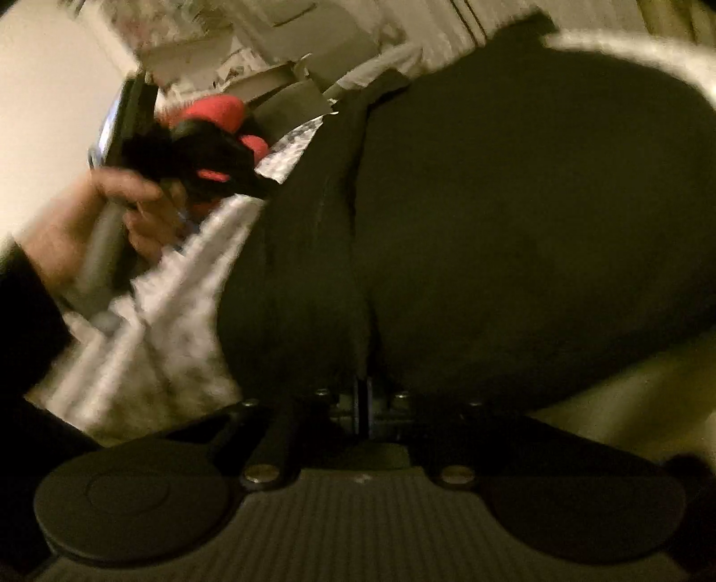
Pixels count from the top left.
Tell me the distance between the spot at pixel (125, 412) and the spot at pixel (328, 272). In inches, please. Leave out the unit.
10.3
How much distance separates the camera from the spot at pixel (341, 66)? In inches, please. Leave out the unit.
57.8
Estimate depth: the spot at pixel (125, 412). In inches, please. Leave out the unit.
9.9
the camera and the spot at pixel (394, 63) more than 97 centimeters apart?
Yes
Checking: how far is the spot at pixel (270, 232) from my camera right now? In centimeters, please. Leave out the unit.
22.9
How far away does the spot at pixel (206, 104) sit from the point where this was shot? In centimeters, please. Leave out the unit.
60.3
